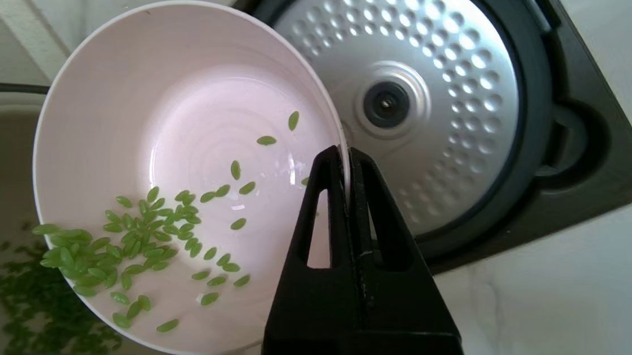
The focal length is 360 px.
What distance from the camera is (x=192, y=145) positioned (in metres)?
0.18

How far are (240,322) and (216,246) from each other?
0.04 metres

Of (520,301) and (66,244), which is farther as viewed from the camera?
(520,301)

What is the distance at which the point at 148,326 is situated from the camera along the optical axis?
14.3 cm

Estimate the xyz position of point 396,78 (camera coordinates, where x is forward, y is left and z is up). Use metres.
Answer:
(0.261, -0.058, 0.071)

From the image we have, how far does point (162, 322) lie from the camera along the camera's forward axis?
0.15 meters

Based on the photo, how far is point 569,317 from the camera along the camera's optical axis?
43.4 cm

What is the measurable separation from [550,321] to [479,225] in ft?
0.93

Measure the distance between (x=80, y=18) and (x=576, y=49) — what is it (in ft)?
1.59

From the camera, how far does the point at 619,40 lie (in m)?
0.29

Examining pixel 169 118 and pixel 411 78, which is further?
pixel 411 78

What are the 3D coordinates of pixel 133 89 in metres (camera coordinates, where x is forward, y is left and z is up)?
(0.158, 0.081, 0.039)

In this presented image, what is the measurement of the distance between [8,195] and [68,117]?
0.15m

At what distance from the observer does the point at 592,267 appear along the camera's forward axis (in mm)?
412

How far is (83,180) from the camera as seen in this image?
0.507 ft

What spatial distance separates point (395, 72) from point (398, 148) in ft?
0.18

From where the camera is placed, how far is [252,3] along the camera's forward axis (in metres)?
0.27

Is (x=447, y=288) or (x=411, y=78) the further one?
(x=447, y=288)

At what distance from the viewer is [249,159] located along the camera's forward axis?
173 mm

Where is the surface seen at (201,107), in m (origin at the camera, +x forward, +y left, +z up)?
(0.172, 0.055, 0.034)

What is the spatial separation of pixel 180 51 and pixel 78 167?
6.6 centimetres

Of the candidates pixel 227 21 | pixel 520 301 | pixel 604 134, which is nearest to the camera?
pixel 227 21

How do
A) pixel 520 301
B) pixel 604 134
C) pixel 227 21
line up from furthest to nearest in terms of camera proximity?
1. pixel 520 301
2. pixel 604 134
3. pixel 227 21
